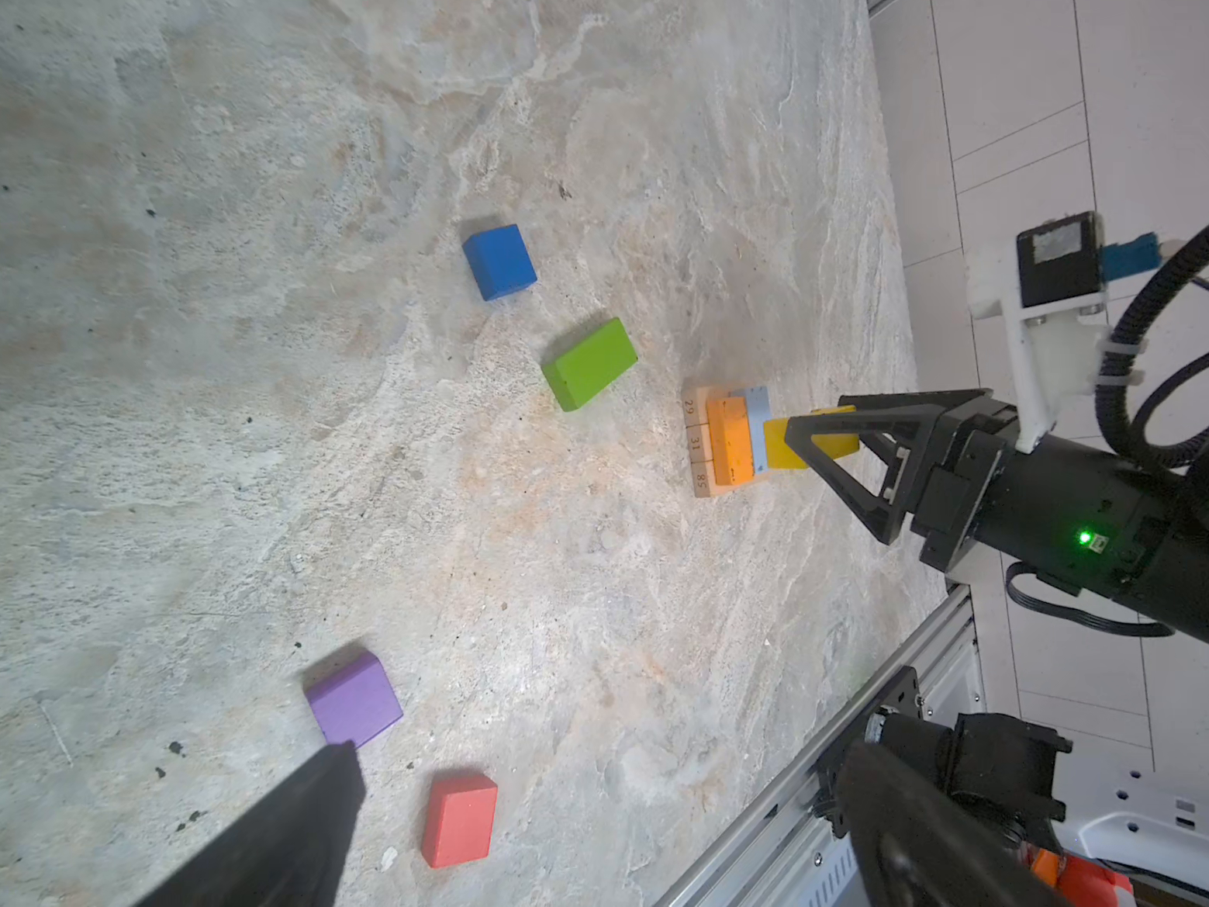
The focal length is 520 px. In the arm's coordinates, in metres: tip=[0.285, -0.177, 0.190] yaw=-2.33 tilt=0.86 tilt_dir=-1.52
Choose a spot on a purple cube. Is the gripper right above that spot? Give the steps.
Purple cube: at (352, 701)
Where the gripper would land: (345, 635)
Error right in the image: about 0.001 m
Error up in the image: about -0.024 m
Image right, in the arm's axes = (cos(yaw), sin(yaw)) = (cos(-2.33), sin(-2.33)) = (-0.688, -0.725)
Image up, in the arm's axes = (-sin(yaw), cos(yaw)) = (0.725, -0.688)
Move = error right * image right + error up * image up = 0.001 * (-0.688, -0.725) + (-0.024) * (0.725, -0.688) = (-0.018, 0.016) m
Goal = tip + move = (0.285, -0.177) + (-0.018, 0.016) = (0.267, -0.161) m
Distance to move = sqrt((-0.018)^2 + 0.016^2) = 0.024 m
Lined up (within 0.02 m)? 0.024 >= 0.02, so no
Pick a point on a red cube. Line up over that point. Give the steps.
Red cube: at (461, 808)
Where the gripper would land: (345, 635)
Error right in the image: about 0.053 m
Error up in the image: about -0.081 m
Image right, in the arm's axes = (cos(yaw), sin(yaw)) = (cos(-2.33), sin(-2.33)) = (-0.688, -0.725)
Image up, in the arm's axes = (-sin(yaw), cos(yaw)) = (0.725, -0.688)
Move = error right * image right + error up * image up = 0.053 * (-0.688, -0.725) + (-0.081) * (0.725, -0.688) = (-0.095, 0.017) m
Goal = tip + move = (0.285, -0.177) + (-0.095, 0.017) = (0.190, -0.160) m
Distance to move = sqrt((-0.095)^2 + 0.017^2) = 0.097 m
Lined up before moving (within 0.02 m)? 0.097 >= 0.02, so no
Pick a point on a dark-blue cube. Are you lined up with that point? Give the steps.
Dark-blue cube: at (497, 255)
Where the gripper would land: (345, 635)
Error right in the image: about 0.061 m
Error up in the image: about 0.180 m
Image right, in the arm's axes = (cos(yaw), sin(yaw)) = (cos(-2.33), sin(-2.33)) = (-0.688, -0.725)
Image up, in the arm's axes = (-sin(yaw), cos(yaw)) = (0.725, -0.688)
Move = error right * image right + error up * image up = 0.061 * (-0.688, -0.725) + 0.180 * (0.725, -0.688) = (0.089, -0.168) m
Goal = tip + move = (0.285, -0.177) + (0.089, -0.168) = (0.374, -0.345) m
Distance to move = sqrt(0.089^2 + (-0.168)^2) = 0.190 m
Lined up (within 0.02 m)? 0.190 >= 0.02, so no
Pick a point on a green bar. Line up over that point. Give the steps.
Green bar: at (600, 358)
Where the gripper would land: (345, 635)
Error right in the image: about 0.132 m
Error up in the image: about 0.142 m
Image right, in the arm's axes = (cos(yaw), sin(yaw)) = (cos(-2.33), sin(-2.33)) = (-0.688, -0.725)
Image up, in the arm's axes = (-sin(yaw), cos(yaw)) = (0.725, -0.688)
Move = error right * image right + error up * image up = 0.132 * (-0.688, -0.725) + 0.142 * (0.725, -0.688) = (0.012, -0.193) m
Goal = tip + move = (0.285, -0.177) + (0.012, -0.193) = (0.297, -0.370) m
Distance to move = sqrt(0.012^2 + (-0.193)^2) = 0.193 m
Lined up before moving (within 0.02 m)? 0.193 >= 0.02, so no
